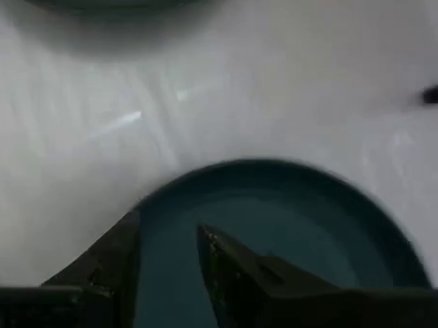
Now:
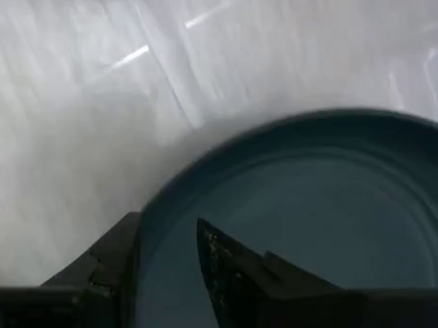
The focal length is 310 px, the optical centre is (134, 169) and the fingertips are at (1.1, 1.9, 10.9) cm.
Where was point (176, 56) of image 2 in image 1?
[163, 119]
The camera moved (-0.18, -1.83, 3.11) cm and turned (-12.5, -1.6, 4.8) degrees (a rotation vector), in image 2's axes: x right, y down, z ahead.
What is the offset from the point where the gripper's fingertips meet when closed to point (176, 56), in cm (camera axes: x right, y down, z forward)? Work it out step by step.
Same point in image 1: (163, 119)
Lens distortion: small
Without the rotation = (163, 119) rotated by (12.5, 1.6, -4.8) degrees = (166, 43)
Disparity in y = 43 − 56 = -13 px
Pixels from centre = 43 − 169 = -126 px
Depth = (focal length × move down − pixels from centre × move ahead) ÷ disparity = (310 × (-1.83) − (-126) × 3.11) ÷ (-13) = (-567.3 − (-391.86)) ÷ (-13) = -175.44 ÷ (-13) = 13.5 cm
Right of the camera = (x − centre x) × depth ÷ focal length = (176 − 134) × 13.5 ÷ 310 = 1.8 cm
Down from the camera = (y − centre y) × depth ÷ focal length = (56 − 169) × 13.5 ÷ 310 = -4.9 cm
From the fingertips = (right, down, depth) − fingertips = (1.8, -4.9, 13.5) − (1.1, 1.9, 10.9) = (0.7, -6.8, 2.6) cm
Is that point where the fingertips would close? no
